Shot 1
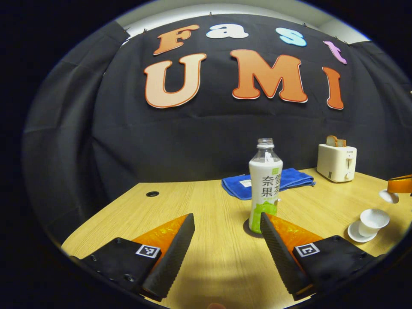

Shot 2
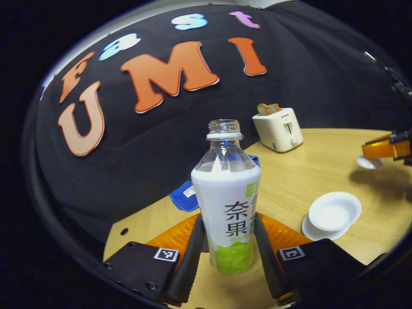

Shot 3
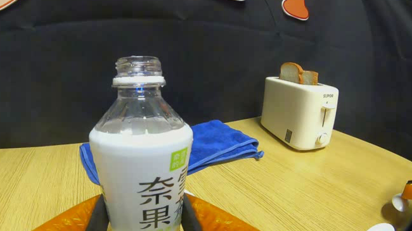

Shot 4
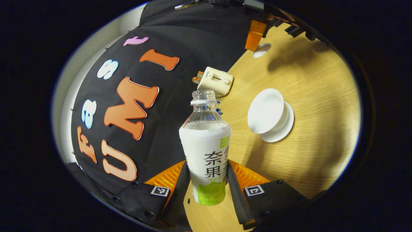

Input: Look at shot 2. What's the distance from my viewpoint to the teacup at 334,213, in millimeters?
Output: 125mm
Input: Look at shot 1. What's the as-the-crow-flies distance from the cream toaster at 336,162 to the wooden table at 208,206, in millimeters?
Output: 526mm
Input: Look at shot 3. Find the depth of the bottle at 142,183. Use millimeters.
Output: 88mm
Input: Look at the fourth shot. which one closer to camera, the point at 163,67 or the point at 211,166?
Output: the point at 211,166
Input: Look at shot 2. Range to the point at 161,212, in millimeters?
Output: 470mm
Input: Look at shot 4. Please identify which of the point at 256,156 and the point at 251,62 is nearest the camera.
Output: the point at 256,156
